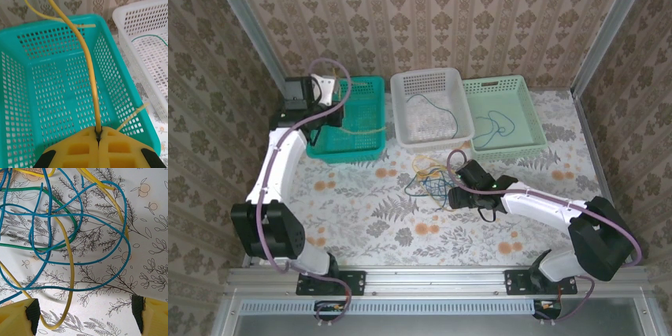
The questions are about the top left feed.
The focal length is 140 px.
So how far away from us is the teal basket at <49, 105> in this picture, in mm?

354mm

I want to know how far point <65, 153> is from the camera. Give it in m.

0.064m

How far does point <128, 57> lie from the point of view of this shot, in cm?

38.1cm

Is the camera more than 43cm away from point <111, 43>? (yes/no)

no

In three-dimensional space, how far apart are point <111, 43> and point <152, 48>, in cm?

19.6cm

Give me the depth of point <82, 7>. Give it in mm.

385mm

